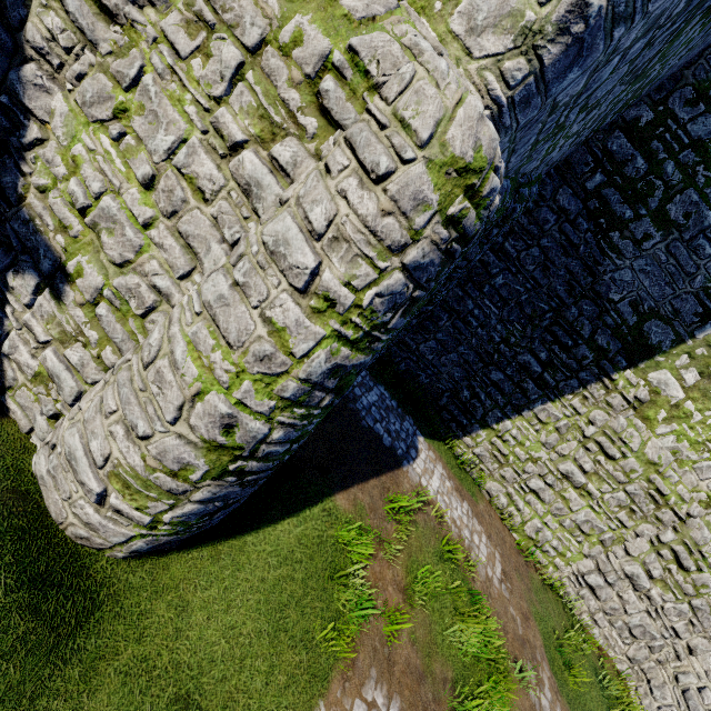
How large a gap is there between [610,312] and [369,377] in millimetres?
7185

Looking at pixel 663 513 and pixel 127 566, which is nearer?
pixel 127 566

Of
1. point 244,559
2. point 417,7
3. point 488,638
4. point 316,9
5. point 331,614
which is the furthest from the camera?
point 488,638

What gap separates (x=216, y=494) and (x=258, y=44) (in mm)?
4211

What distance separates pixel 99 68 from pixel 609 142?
11.2 metres

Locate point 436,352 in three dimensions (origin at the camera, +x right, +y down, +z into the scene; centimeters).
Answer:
(250, -9, 1105)

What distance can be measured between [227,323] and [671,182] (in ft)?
38.4

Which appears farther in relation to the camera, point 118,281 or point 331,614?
point 331,614

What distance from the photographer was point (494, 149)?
2.80 m

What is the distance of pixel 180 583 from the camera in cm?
445

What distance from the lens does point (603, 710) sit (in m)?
9.38

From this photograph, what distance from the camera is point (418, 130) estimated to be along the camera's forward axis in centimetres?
267

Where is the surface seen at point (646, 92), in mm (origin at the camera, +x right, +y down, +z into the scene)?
(6806, -6155, 8328)

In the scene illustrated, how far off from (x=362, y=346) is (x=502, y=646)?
8.24 m

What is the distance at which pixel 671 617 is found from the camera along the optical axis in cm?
1115

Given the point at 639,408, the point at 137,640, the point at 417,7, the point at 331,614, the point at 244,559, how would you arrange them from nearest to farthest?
the point at 417,7, the point at 137,640, the point at 244,559, the point at 331,614, the point at 639,408

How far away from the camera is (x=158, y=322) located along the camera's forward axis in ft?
11.5

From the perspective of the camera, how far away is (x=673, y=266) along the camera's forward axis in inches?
372

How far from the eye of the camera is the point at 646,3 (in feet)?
9.87

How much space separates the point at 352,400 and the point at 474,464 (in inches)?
221

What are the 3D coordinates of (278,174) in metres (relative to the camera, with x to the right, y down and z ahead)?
(-0.69, -1.62, 3.19)

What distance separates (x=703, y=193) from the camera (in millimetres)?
8906

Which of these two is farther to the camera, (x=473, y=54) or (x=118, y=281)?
(x=118, y=281)
